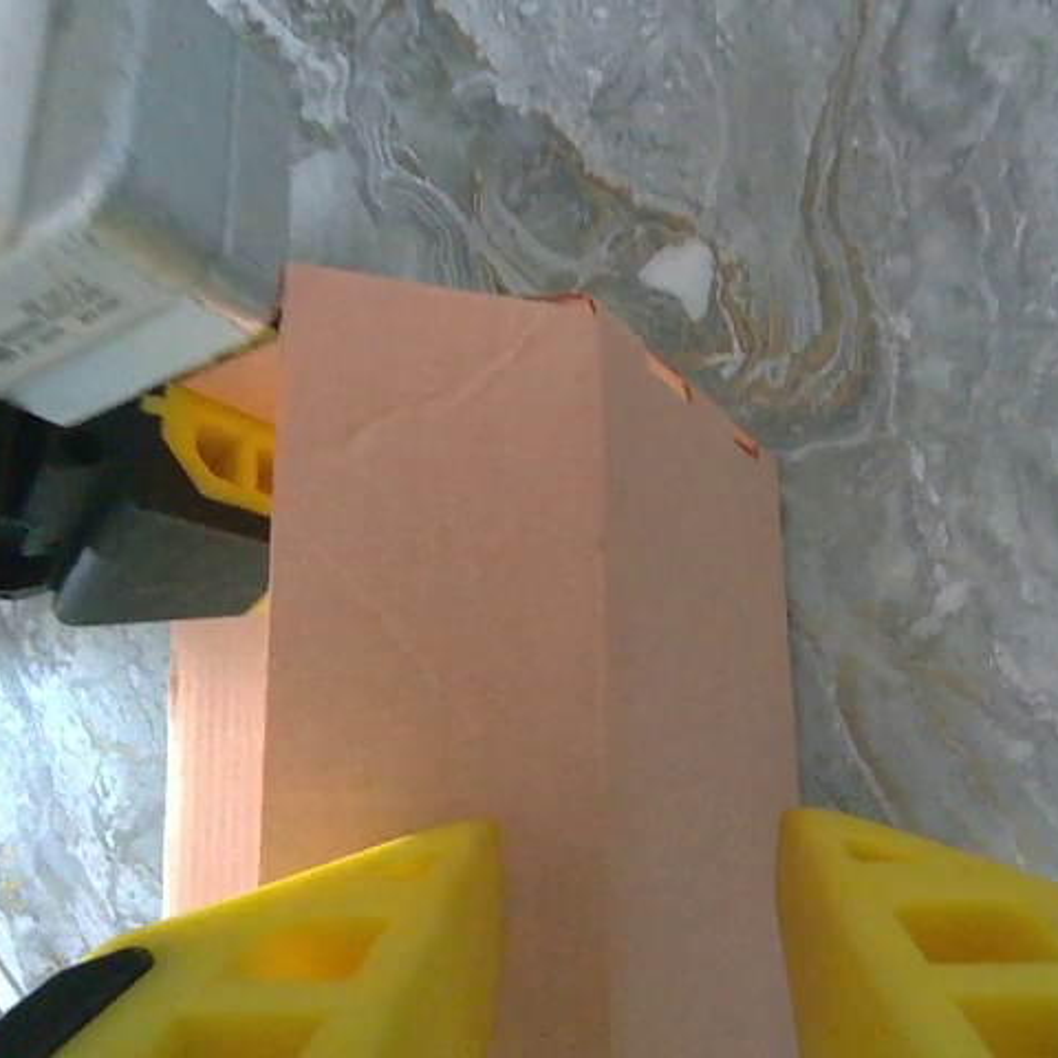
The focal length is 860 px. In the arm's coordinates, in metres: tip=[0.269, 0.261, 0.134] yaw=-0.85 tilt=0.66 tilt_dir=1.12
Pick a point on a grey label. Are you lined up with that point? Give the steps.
Grey label: pixel (67, 309)
Where the gripper would land if lowered vertically: (687, 822)
Gap right in the image ≈ -0.058 m
Gap up in the image ≈ 0.061 m
Image right, in the arm's axes = (cos(yaw), sin(yaw)) = (cos(-0.85), sin(-0.85)) = (0.660, -0.751)
Image up, in the arm's axes = (-sin(yaw), cos(yaw)) = (0.751, 0.660)
Move = gap right × image right + gap up × image up = -0.058 × (0.660, -0.751) + 0.061 × (0.751, 0.660) = (0.008, 0.084) m
Target = tip + move = (0.269, 0.261) + (0.008, 0.084) = (0.277, 0.345) m
Length of the move = √(0.008² + 0.084²) = 0.084 m
Lined up (within 0.02 m)? 0.084 ≥ 0.02, so no
